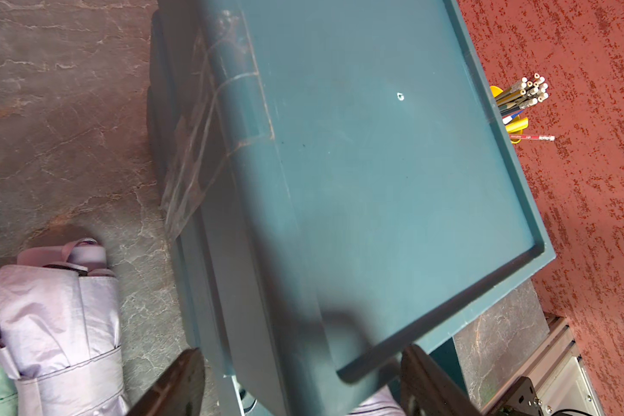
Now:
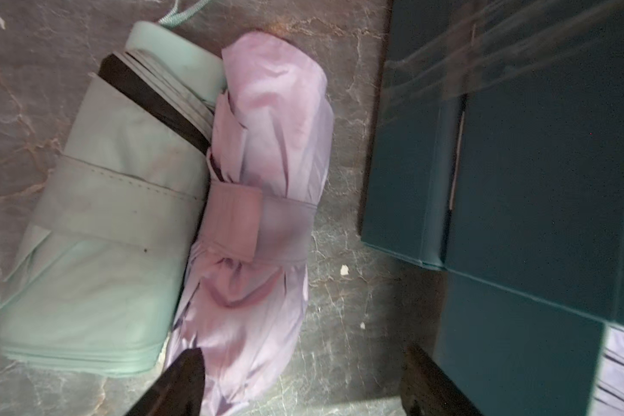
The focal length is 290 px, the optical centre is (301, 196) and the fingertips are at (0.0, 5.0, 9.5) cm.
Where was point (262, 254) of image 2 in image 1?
out of view
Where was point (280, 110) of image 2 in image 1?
[39, 312]
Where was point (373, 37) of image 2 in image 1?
[148, 186]
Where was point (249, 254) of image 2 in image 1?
out of view
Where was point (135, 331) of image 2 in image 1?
out of view
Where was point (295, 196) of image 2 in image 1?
[78, 360]
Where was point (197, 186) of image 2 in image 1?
[1, 389]
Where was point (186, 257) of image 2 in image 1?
out of view
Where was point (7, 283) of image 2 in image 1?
out of view
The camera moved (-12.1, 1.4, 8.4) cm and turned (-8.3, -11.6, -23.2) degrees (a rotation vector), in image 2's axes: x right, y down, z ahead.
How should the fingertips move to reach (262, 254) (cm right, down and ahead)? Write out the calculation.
Same point in image 1: out of view, so can't triangulate
Depth ~ 13.2 cm
Right of the camera ~ -1.8 cm
Down from the camera ~ 2.4 cm
Offset = (right, down, depth) - fingertips = (-1.8, 2.4, 13.2) - (0.0, 5.0, 9.5) = (-1.8, -2.6, 3.7) cm
Between the fingers? no
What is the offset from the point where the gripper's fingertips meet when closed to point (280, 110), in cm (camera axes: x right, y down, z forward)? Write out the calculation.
Same point in image 1: (39, 312)
Lens distortion: small
Corrected for the turn = (39, 312) rotated by (8.3, 11.6, 23.2) degrees = (121, 171)
Shift in x = 121 - 280 = -159 px
Pixels from centre = 121 - 301 = -180 px
Depth = (focal length * move right - pixels from centre * move ahead) / shift = (290 * (-12.1) - (-180) * 8.4) / (-159) = (-3509 - (-1512)) / (-159) = -1997 / (-159) = 12.6 cm
Right of the camera ~ -0.9 cm
Down from the camera ~ -3.5 cm
Offset = (right, down, depth) - fingertips = (-0.9, -3.5, 12.6) - (0.0, 5.0, 9.5) = (-0.9, -8.5, 3.1) cm
Between the fingers? no
